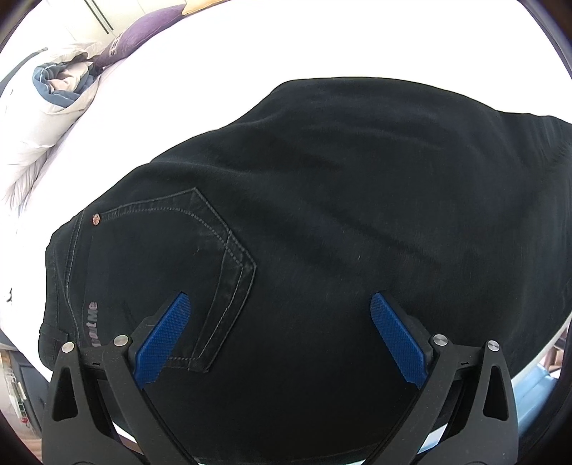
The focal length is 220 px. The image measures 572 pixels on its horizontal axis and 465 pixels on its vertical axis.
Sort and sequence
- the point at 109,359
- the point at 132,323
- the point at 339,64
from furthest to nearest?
the point at 339,64 > the point at 132,323 > the point at 109,359

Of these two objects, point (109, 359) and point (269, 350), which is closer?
point (109, 359)

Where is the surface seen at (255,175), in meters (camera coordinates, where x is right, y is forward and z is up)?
(-0.018, 0.156, 0.043)

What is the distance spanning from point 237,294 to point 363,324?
81mm

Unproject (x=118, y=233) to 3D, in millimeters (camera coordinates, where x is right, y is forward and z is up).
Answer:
(-155, 170, 1)

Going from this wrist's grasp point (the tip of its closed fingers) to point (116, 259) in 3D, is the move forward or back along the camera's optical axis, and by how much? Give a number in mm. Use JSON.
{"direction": "forward", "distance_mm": 33}

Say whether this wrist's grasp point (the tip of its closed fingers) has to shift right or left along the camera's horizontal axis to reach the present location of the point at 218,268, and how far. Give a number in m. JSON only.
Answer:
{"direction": "left", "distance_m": 0.042}

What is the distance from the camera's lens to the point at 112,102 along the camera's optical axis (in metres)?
0.452

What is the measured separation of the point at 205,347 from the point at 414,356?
0.421ft

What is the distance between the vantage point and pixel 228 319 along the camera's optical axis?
135mm

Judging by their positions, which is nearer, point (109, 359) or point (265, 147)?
point (109, 359)

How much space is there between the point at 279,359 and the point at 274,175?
12.3cm

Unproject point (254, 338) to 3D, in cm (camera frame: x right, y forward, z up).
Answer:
(-1.7, 12.9, -6.5)

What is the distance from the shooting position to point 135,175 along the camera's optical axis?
0.178m

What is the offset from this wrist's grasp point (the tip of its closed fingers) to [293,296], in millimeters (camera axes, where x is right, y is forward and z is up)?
(8, 0, -3)

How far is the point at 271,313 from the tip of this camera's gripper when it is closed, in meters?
0.014

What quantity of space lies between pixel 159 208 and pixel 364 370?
0.635ft

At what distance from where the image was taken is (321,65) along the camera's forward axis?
1.013 ft

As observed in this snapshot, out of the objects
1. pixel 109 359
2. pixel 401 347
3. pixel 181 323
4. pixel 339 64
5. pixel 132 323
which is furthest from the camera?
pixel 339 64

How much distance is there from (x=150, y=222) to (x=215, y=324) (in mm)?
101

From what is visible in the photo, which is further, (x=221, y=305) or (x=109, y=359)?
(x=221, y=305)

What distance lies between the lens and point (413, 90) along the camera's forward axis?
5.58 inches

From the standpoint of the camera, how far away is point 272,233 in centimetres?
14.4

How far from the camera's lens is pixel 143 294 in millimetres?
151

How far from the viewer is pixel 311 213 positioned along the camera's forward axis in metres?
0.141

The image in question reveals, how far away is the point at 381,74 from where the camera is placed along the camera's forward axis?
0.279 metres

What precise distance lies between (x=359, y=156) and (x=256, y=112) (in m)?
0.098
